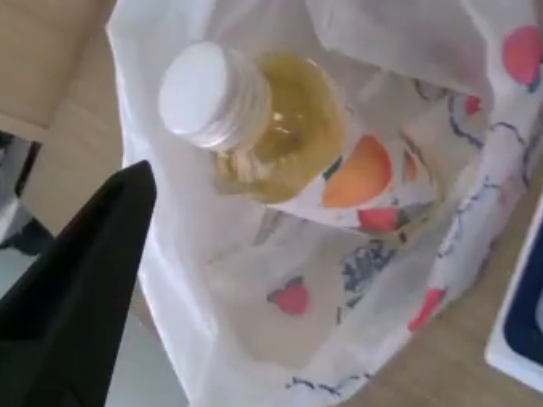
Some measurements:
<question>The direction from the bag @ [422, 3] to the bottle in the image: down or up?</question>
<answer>Down.</answer>
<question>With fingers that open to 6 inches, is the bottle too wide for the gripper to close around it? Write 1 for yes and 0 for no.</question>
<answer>0</answer>
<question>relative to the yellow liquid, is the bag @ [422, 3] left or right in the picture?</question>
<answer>Right.</answer>
